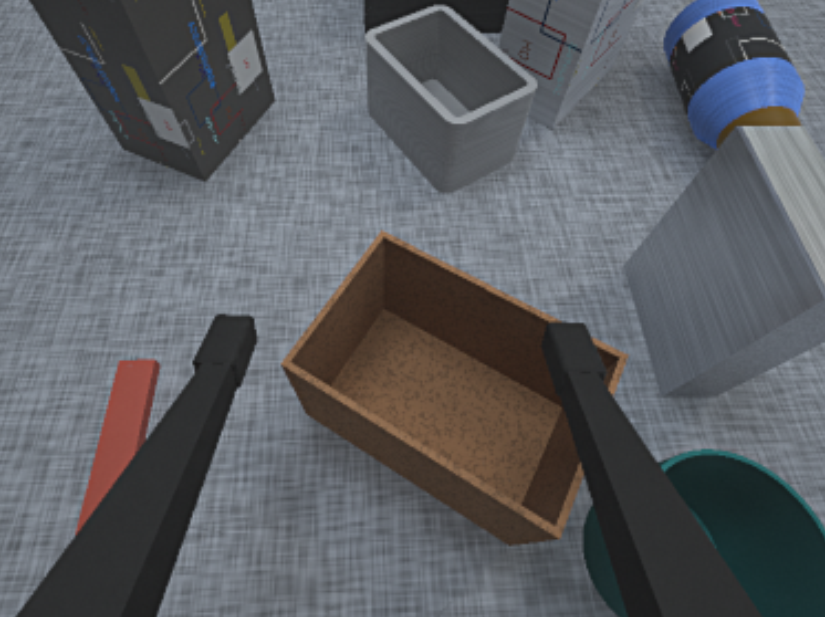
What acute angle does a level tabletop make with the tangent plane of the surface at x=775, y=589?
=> 88 degrees
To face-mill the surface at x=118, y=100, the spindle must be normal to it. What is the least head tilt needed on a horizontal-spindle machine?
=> 0 degrees
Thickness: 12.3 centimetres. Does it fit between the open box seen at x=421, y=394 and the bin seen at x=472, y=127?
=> Nope
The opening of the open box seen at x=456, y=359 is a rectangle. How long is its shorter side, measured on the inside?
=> 4.7 centimetres
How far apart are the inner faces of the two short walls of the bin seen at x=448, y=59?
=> 6.2 centimetres
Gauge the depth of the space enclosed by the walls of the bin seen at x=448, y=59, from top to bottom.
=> 3.8 centimetres
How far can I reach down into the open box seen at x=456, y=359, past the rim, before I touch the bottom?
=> 4.9 centimetres
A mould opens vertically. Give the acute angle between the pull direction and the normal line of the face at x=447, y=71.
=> 89 degrees
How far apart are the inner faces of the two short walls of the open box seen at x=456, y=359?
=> 7.4 centimetres
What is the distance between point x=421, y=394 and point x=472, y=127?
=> 10.5 centimetres
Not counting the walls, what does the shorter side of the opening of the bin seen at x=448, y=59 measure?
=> 3.8 centimetres
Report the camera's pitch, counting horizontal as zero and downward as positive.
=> 64 degrees
